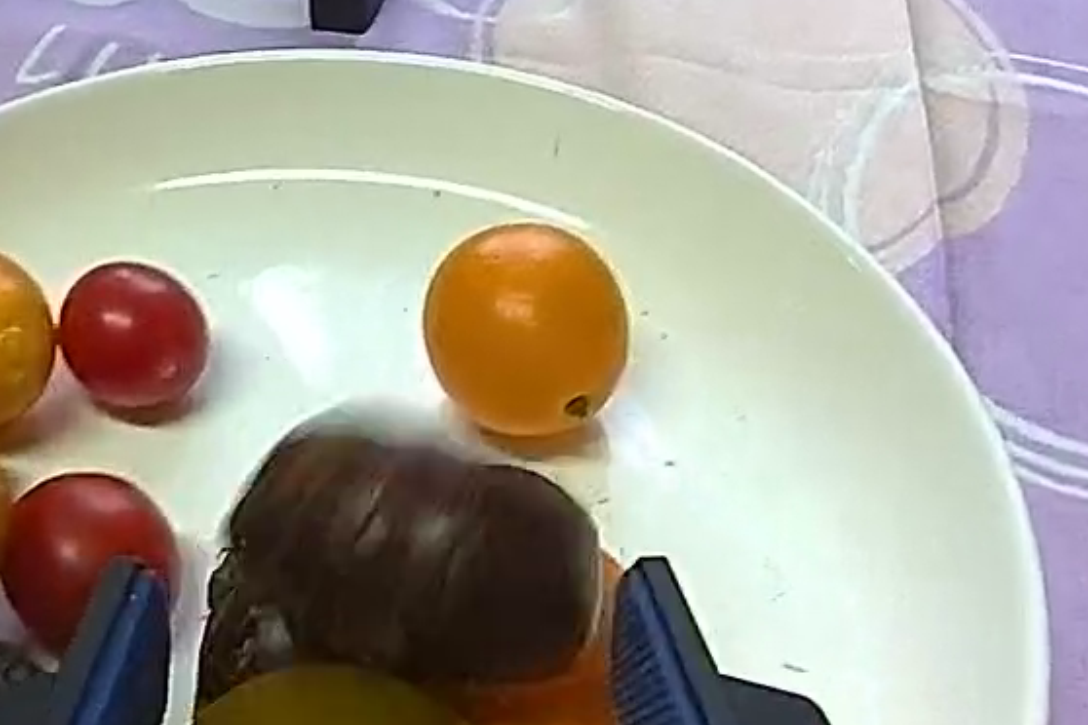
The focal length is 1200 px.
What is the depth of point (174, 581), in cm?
19.0
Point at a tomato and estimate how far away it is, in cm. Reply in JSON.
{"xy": [131, 324], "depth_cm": 22.0}
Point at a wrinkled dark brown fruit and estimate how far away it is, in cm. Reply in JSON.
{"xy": [402, 554], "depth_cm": 11.7}
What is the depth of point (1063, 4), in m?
0.319
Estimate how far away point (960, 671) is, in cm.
16.1
